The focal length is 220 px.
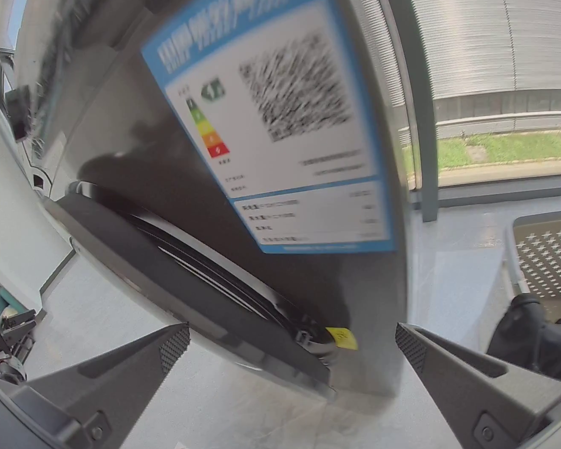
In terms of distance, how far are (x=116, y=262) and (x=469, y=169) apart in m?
1.105

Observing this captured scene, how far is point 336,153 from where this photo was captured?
6.8 centimetres

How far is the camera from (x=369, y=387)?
372mm

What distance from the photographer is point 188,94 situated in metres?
0.069

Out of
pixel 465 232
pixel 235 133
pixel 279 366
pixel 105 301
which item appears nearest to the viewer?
pixel 235 133

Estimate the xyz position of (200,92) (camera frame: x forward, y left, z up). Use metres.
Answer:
(0.067, 0.028, 0.046)

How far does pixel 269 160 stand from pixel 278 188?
1.2 centimetres

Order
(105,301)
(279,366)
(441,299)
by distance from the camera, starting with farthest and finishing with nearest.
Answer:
(105,301)
(441,299)
(279,366)

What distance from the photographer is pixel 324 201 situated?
83 mm

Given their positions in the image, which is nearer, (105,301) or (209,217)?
(209,217)

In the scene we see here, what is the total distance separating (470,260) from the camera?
59.9cm

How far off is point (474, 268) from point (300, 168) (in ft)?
2.678

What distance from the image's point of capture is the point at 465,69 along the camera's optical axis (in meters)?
0.497

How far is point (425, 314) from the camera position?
1.823 ft

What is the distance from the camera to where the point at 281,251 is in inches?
4.56

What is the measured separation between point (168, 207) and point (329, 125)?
0.105 metres

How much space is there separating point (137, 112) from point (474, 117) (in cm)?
99.0

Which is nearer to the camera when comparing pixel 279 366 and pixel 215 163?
pixel 215 163

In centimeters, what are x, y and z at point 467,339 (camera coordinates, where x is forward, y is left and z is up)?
(44.4, -50.0, -31.9)

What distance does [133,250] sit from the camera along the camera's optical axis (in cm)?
11.8

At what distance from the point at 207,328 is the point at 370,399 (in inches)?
23.35

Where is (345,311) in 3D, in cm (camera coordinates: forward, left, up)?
(14.2, -4.4, -5.9)

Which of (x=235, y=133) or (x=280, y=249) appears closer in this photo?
(x=235, y=133)
